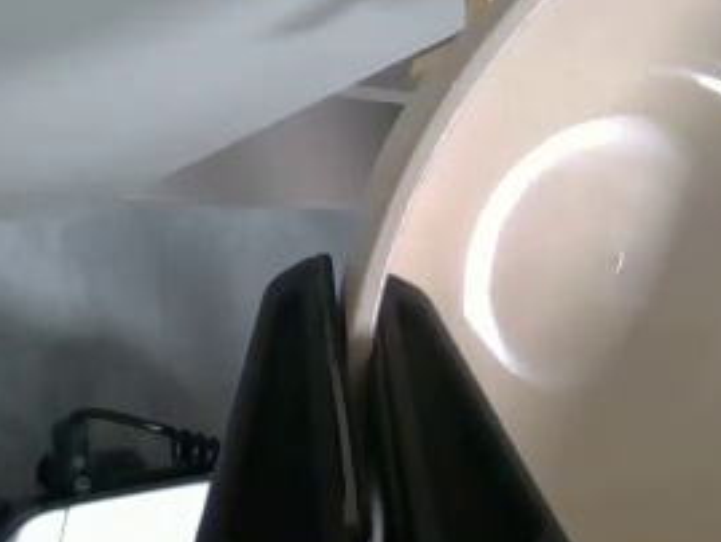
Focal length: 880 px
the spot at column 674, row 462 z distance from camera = 196 mm.
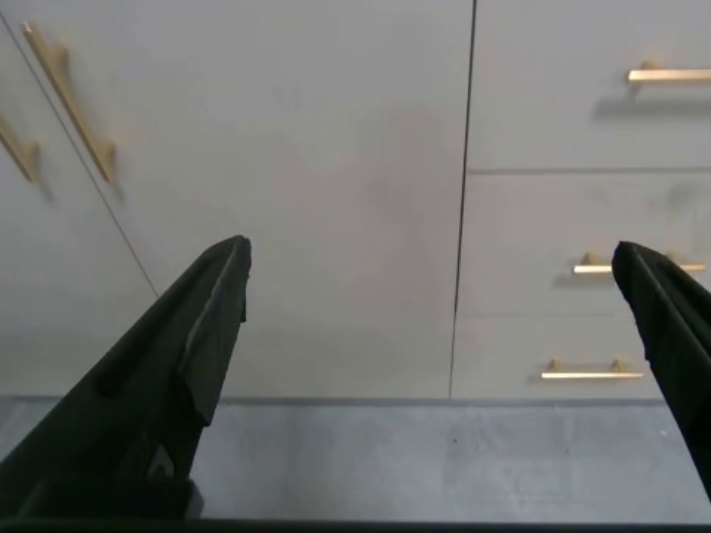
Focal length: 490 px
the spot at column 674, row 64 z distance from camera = 353 mm.
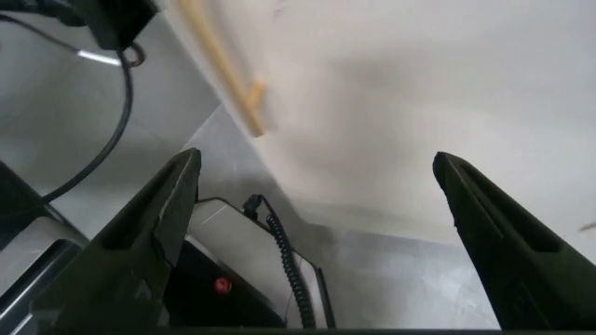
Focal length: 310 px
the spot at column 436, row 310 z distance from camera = 623 mm.
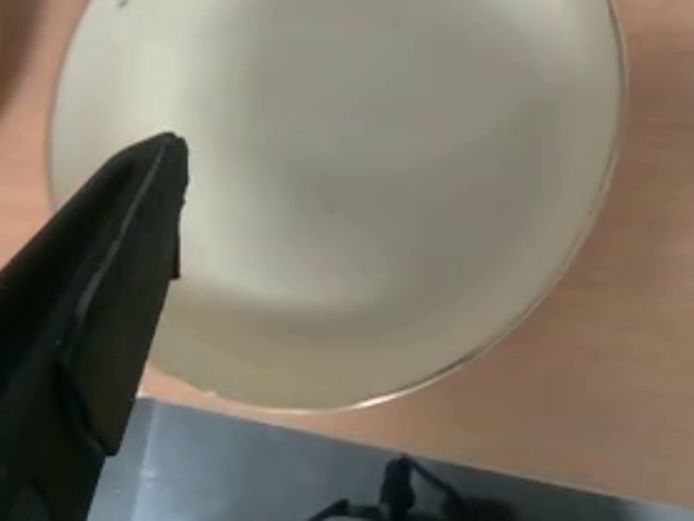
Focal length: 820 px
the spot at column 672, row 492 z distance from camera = 179 mm.
